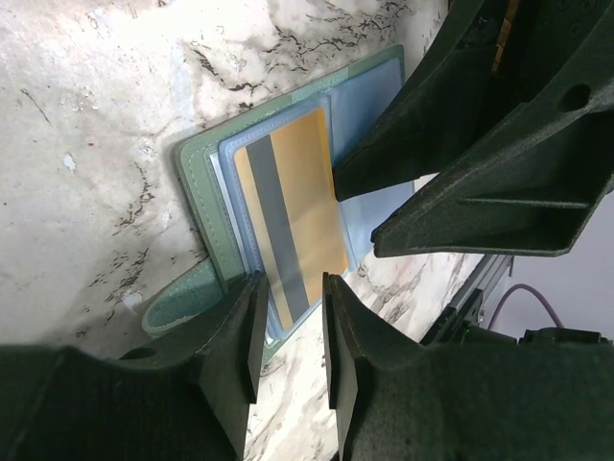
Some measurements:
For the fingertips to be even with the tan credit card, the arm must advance 3.4 centimetres.
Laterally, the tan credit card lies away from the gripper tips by 0.3 centimetres left.
